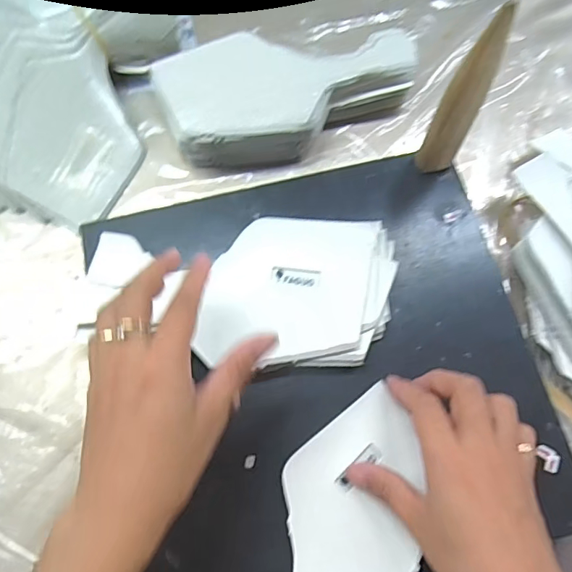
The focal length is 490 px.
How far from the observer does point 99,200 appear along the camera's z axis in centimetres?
40.8

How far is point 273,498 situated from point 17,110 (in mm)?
347

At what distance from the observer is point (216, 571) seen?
30.5cm

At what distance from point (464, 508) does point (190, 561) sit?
171mm

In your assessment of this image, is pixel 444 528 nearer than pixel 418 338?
Yes

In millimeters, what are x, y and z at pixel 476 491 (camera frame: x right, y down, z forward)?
(103, 111, 261)

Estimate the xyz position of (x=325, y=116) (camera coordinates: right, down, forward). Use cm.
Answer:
(3.3, -14.3, 41.3)

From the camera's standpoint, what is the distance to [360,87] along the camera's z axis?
41.6cm

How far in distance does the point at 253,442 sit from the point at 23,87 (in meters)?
0.32

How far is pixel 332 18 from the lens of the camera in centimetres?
47.6

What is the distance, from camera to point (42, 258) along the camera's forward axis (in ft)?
1.28

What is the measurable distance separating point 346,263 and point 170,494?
19.0 centimetres

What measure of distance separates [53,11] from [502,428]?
1.514 feet

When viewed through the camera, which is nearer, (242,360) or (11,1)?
(242,360)

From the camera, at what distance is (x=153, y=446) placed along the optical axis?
0.23 meters

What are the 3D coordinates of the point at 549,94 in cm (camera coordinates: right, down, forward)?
(24.0, -17.5, 44.6)

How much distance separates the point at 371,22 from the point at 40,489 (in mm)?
487

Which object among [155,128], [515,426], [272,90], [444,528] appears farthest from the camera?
[155,128]

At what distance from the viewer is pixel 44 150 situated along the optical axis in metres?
0.39

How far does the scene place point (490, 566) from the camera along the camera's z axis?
245 millimetres

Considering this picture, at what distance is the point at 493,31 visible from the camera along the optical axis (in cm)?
27.9

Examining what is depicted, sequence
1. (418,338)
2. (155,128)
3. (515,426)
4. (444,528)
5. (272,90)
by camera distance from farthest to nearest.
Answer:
(155,128), (272,90), (418,338), (515,426), (444,528)

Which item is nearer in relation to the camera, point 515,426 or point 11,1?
point 515,426
